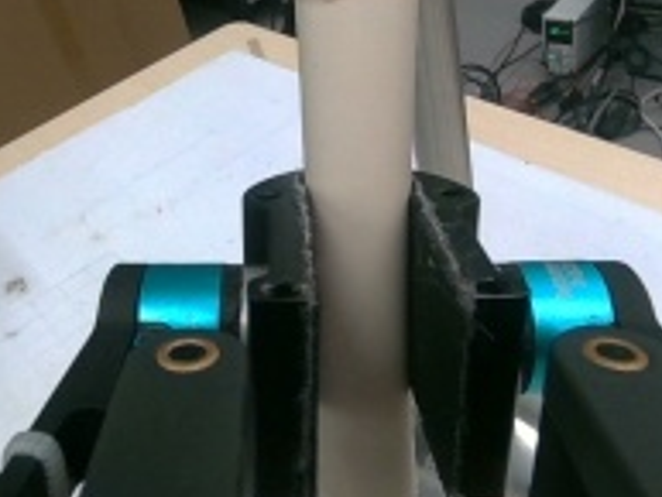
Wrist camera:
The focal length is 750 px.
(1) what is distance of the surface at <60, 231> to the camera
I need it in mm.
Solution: Around 611 millimeters.
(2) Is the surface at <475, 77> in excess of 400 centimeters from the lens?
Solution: no
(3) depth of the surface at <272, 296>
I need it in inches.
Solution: About 3.0 inches from the camera.
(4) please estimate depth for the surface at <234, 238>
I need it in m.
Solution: Looks like 0.560 meters.
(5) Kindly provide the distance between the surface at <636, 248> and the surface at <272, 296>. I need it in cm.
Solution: My estimate is 44.4 centimeters.
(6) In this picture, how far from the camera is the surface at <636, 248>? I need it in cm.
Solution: Close to 47.5 centimeters.
